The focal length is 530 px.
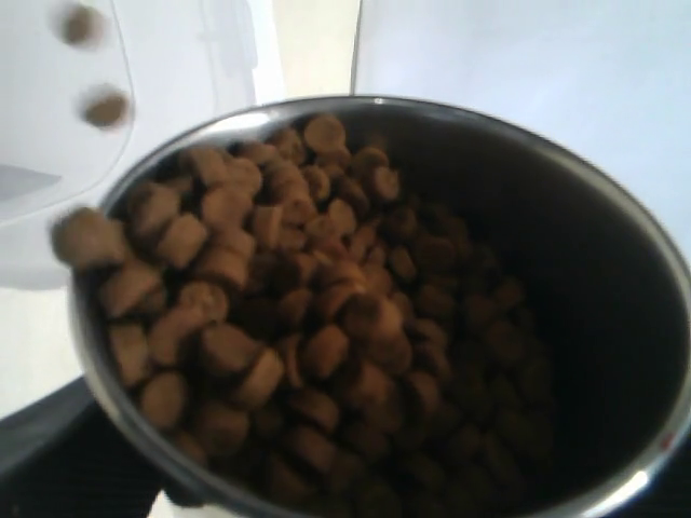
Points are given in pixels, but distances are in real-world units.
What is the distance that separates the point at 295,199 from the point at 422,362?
3.9 cm

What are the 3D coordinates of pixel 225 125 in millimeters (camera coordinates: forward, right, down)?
(106, -24, -22)

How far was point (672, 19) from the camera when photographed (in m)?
0.333

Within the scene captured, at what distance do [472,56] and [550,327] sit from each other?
1.113 ft

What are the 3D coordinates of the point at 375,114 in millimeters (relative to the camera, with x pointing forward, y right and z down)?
(115, 7, -27)

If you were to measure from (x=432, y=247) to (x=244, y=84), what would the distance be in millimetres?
59

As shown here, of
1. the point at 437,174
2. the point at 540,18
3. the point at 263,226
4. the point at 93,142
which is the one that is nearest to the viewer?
the point at 263,226

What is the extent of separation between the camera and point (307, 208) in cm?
10.3

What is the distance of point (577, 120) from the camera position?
1.203 ft

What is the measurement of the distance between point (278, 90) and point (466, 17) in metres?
0.153

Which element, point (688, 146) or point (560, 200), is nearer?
point (560, 200)

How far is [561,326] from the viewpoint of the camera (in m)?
0.108

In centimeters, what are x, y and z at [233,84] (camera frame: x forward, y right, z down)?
(12.7, -2.6, -3.6)

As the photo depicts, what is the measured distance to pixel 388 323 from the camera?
0.085 metres

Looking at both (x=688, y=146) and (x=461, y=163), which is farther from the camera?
(x=688, y=146)

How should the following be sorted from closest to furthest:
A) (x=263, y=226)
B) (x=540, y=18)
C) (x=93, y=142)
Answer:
(x=263, y=226) < (x=93, y=142) < (x=540, y=18)

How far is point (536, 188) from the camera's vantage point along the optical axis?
109mm

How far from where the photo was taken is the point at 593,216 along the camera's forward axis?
102mm

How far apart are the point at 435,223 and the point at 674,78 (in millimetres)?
302

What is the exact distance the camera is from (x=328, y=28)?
45.3 cm

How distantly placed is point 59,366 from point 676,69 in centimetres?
39.8

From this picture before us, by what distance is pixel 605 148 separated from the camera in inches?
14.08

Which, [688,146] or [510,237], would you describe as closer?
[510,237]
